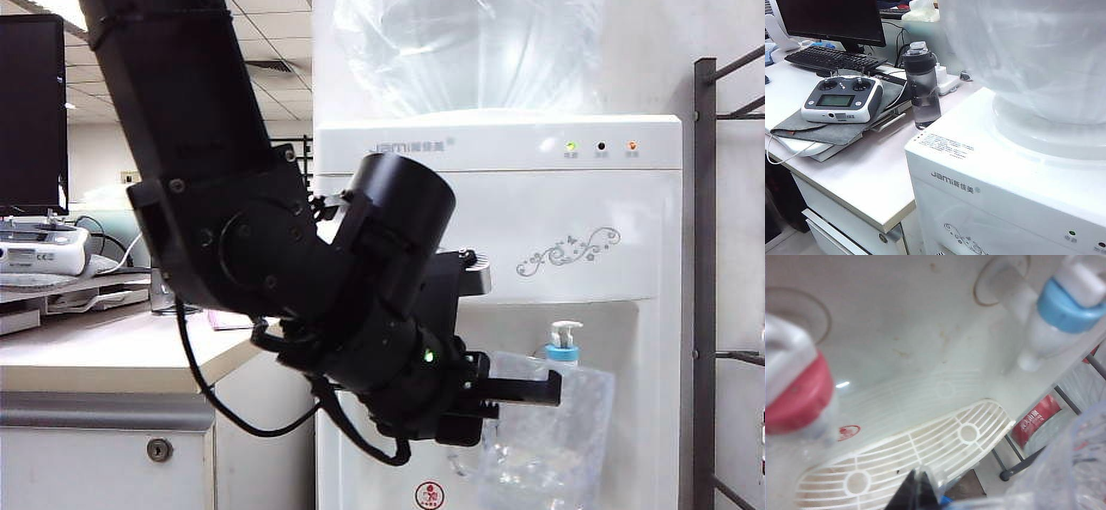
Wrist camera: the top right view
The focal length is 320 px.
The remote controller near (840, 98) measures 7 inches across.
